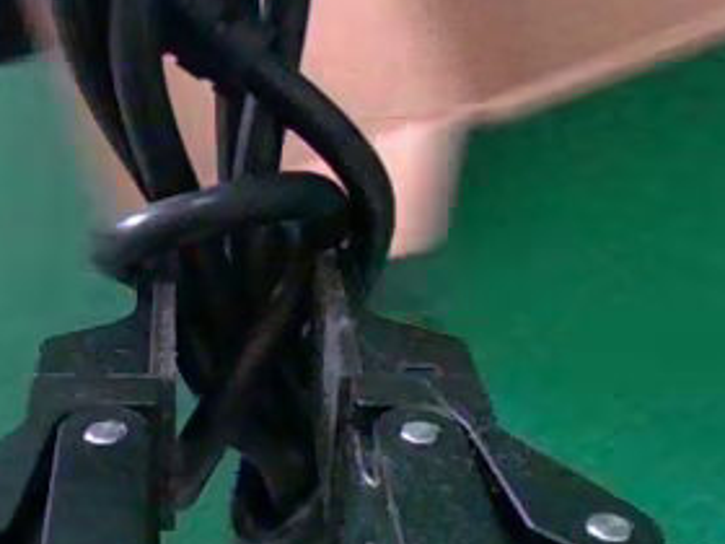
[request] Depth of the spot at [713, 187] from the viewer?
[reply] 417 millimetres.
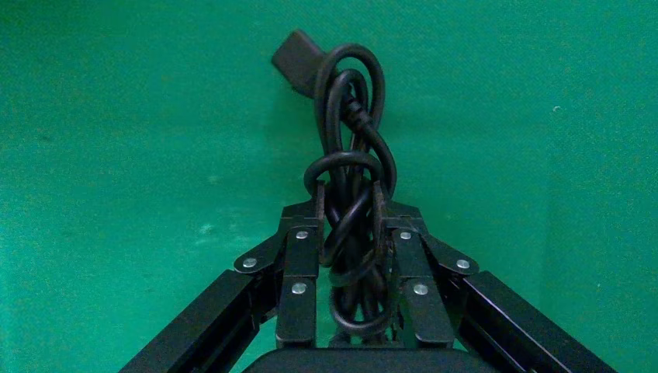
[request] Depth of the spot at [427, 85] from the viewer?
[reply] 188 millimetres.
